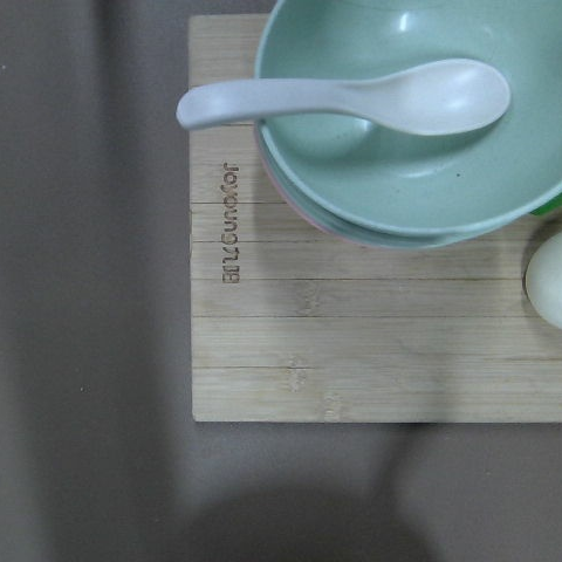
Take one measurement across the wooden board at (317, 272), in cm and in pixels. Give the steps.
True size ~ 19.7 cm
Endpoints: (191, 272), (523, 272)
Size in the image = 523 - 191 = 332 px
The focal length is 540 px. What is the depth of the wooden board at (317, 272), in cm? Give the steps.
Depth = focal length * true size / size in the image = 540 * 19.7 / 332 = 32.0 cm
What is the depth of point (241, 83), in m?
0.219
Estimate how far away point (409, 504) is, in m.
0.339
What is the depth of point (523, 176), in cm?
21.9
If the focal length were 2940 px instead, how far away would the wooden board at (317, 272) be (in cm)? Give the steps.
Depth = focal length * true size / size in the image = 2940 * 19.7 / 332 = 174.5 cm
